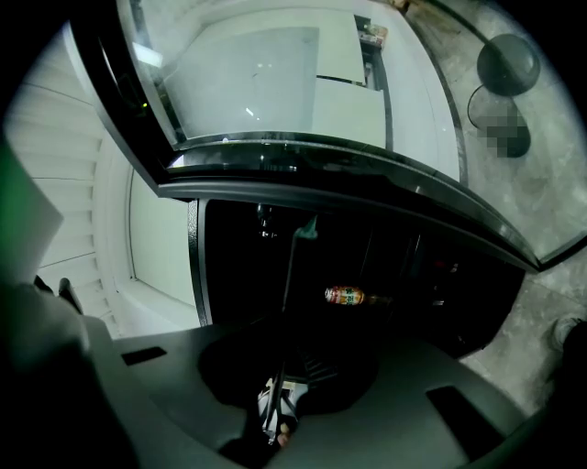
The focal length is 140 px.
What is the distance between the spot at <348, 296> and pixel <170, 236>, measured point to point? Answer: Looks like 44.0 in.
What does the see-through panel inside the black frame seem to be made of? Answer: It seems to be made of glass or a clear plastic.
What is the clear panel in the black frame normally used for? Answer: It looks like a door, which is normally used to close off the dark space while still letting people see through it.
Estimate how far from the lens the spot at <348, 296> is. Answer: That's 14.2 in.
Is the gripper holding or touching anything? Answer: I can't tell for sure, because the area around the gripper is very dark and cluttered.
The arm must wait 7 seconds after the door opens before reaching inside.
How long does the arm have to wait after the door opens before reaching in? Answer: It has to wait 7 seconds.
